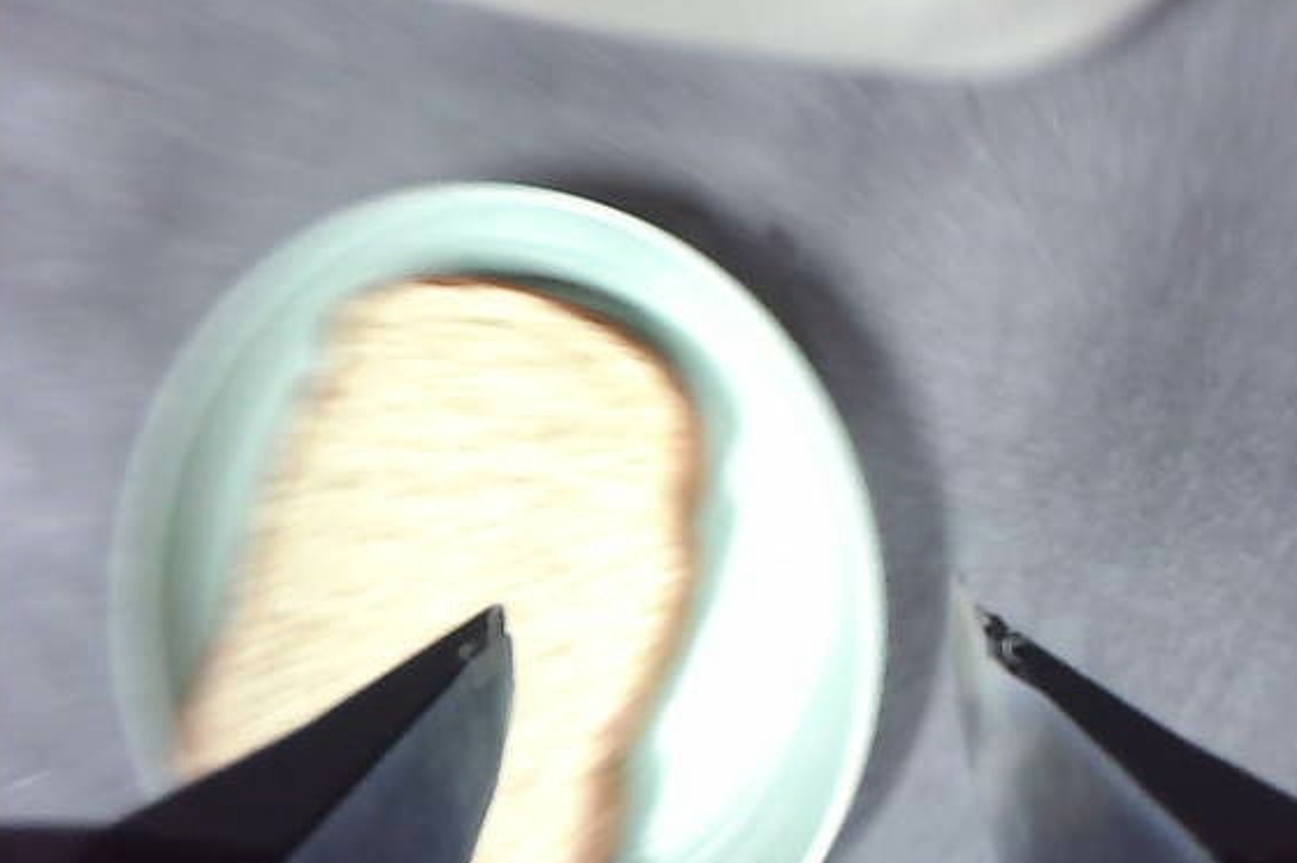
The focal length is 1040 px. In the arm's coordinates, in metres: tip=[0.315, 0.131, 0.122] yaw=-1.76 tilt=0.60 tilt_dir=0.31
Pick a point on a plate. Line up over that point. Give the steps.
Plate: pixel (801, 527)
Spot straight below the gripper: (872, 617)
Gap right in the image ≈ -0.018 m
Gap up in the image ≈ 0.020 m
Image right, in the arm's axes = (cos(yaw), sin(yaw)) = (cos(-1.76), sin(-1.76)) = (-0.188, -0.982)
Image up, in the arm's axes = (-sin(yaw), cos(yaw)) = (0.982, -0.188)
Move = gap right × image right + gap up × image up = -0.018 × (-0.188, -0.982) + 0.020 × (0.982, -0.188) = (0.023, 0.014) m
Goal = tip + move = (0.315, 0.131) + (0.023, 0.014) = (0.338, 0.145) m
Length of the move = √(0.023² + 0.014²) = 0.027 m
Lined up before moving (within 0.02 m)? 0.027 ≥ 0.02, so no
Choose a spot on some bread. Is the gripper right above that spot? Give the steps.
Bread: pixel (476, 553)
Spot straight below the gripper: (872, 617)
Gap right in the image ≈ -0.094 m
Gap up in the image ≈ 0.013 m
Image right, in the arm's axes = (cos(yaw), sin(yaw)) = (cos(-1.76), sin(-1.76)) = (-0.188, -0.982)
Image up, in the arm's axes = (-sin(yaw), cos(yaw)) = (0.982, -0.188)
Move = gap right × image right + gap up × image up = -0.094 × (-0.188, -0.982) + 0.013 × (0.982, -0.188) = (0.030, 0.090) m
Goal = tip + move = (0.315, 0.131) + (0.030, 0.090) = (0.345, 0.221) m
Length of the move = √(0.030² + 0.090²) = 0.095 m
Lined up (within 0.02 m)? 0.095 ≥ 0.02, so no
